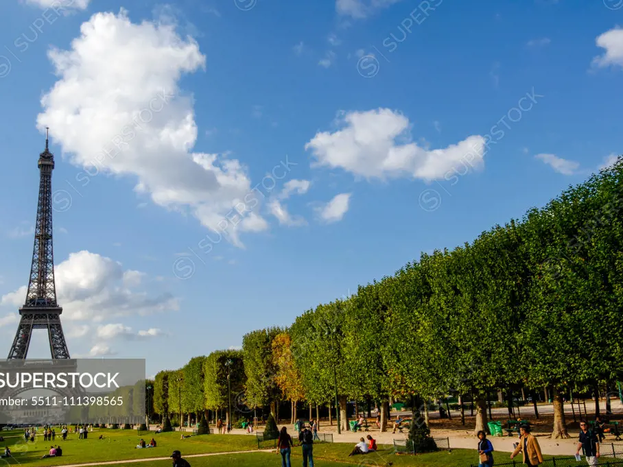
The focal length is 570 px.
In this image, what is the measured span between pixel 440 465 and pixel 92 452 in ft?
108

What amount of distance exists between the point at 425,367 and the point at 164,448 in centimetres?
2319

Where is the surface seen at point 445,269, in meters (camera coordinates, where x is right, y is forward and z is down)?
(9.00, 38.32, 2.40)

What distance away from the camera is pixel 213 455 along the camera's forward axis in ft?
120

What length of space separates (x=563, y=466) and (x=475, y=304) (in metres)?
14.7

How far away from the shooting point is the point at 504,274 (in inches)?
1345

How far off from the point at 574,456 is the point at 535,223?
12.7 meters

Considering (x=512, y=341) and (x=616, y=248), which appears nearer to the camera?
(x=616, y=248)

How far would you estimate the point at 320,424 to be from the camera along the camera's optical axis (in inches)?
2770

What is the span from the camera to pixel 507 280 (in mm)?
33727

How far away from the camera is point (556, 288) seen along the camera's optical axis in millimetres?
29646

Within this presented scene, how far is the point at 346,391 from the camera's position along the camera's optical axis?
49411mm

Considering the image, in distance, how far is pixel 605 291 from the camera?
91.0ft

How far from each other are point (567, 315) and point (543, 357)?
324 centimetres

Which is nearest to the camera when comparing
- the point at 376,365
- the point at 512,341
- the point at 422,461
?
the point at 422,461

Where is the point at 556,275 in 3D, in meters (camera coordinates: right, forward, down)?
(12.88, 30.14, 2.20)

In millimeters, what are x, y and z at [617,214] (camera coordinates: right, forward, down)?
(14928, 28051, -934)

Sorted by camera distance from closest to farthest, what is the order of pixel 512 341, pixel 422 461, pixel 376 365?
1. pixel 422 461
2. pixel 512 341
3. pixel 376 365

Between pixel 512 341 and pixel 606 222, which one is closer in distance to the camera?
pixel 606 222

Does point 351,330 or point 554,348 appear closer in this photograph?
point 554,348

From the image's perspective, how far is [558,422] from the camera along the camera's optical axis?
108 feet

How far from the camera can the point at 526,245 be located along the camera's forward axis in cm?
3281

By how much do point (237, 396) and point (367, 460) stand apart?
172 ft
